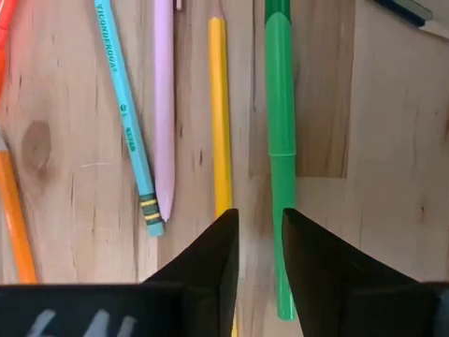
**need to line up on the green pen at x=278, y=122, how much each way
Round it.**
Needs 1 cm right and 3 cm up to point at the green pen.

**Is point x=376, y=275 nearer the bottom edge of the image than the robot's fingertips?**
Yes.

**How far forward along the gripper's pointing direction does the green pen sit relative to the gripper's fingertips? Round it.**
Still 3 cm.

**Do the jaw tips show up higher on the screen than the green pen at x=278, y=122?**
No.

